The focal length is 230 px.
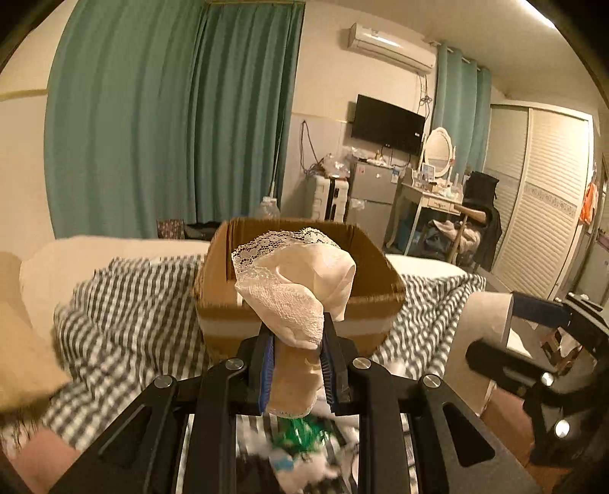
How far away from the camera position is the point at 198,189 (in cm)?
202.2

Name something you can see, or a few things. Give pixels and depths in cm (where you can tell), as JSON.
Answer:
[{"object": "open cardboard box", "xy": [228, 308], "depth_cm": 24.4}, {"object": "tan pillow", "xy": [19, 334]}, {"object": "green wrapper", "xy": [305, 433], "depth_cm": 22.7}, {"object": "cream lace-trimmed cloth", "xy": [293, 285]}]

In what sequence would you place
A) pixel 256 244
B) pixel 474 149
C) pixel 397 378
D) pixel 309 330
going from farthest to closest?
pixel 474 149 → pixel 256 244 → pixel 309 330 → pixel 397 378

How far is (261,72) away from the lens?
1.569 meters

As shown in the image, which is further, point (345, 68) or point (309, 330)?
point (345, 68)

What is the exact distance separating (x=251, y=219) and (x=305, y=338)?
14.37 inches

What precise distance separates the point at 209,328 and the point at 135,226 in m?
1.288

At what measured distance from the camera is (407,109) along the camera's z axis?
1.724 meters

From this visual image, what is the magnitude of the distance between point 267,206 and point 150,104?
3.676 ft

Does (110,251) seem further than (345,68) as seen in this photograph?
No

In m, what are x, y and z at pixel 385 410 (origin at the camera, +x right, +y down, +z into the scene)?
(0.026, 0.044, 0.054)

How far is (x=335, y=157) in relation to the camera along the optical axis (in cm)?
189.7

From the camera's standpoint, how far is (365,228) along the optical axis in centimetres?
190.1

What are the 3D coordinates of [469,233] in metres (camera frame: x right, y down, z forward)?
(1.263, -0.198, 1.356)

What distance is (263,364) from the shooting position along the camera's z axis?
81 millimetres

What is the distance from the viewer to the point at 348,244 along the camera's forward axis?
0.480 m

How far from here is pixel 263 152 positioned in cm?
196.0

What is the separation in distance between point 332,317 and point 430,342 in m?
0.358
